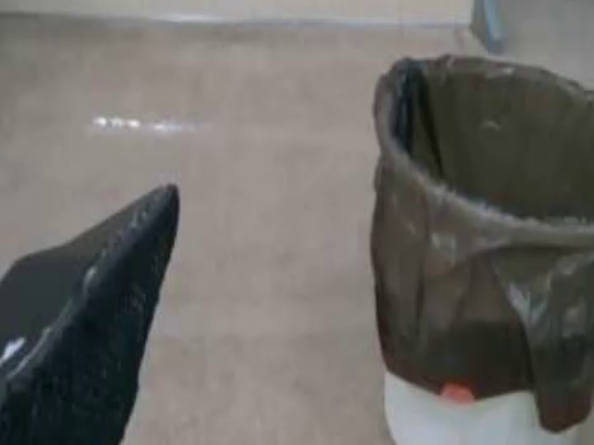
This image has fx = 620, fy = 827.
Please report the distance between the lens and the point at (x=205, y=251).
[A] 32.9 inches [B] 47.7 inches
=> A
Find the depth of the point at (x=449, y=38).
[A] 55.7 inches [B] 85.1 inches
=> A
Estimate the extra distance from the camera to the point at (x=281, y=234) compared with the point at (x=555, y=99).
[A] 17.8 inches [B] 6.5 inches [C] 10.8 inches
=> C
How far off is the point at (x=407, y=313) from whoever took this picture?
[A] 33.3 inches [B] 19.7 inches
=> B
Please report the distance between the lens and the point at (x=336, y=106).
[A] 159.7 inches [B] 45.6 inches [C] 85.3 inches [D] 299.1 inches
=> B
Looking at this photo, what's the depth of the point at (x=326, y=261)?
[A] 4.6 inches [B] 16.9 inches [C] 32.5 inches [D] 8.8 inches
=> C
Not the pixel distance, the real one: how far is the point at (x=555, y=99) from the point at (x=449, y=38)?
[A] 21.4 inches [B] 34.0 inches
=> B
